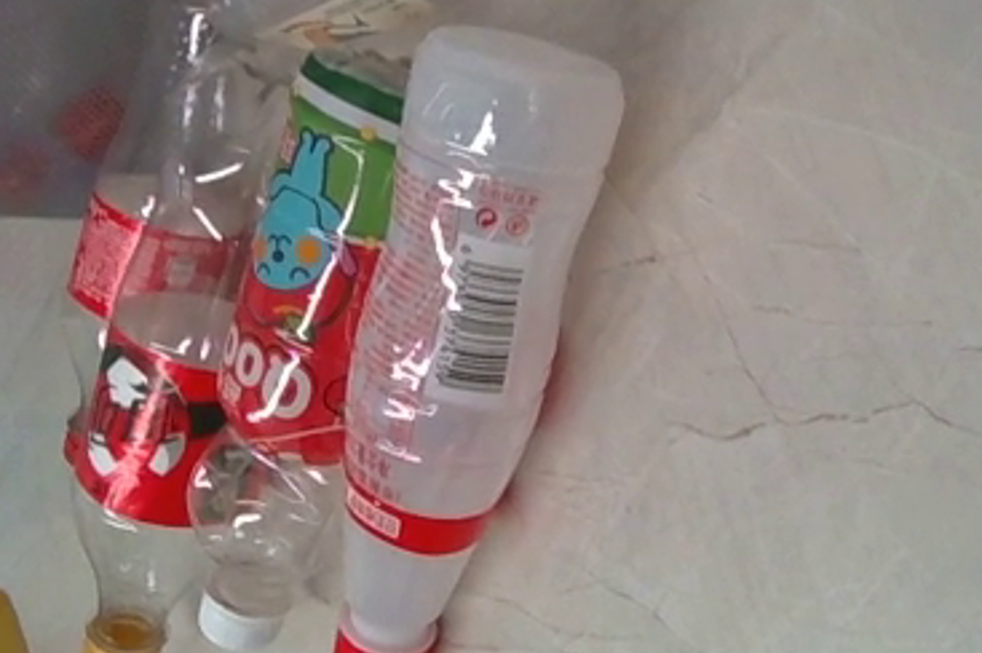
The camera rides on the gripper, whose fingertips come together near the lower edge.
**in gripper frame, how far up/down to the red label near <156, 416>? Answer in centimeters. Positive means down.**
14.2

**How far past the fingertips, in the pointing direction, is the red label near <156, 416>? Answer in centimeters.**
23.3

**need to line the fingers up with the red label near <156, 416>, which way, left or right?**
left

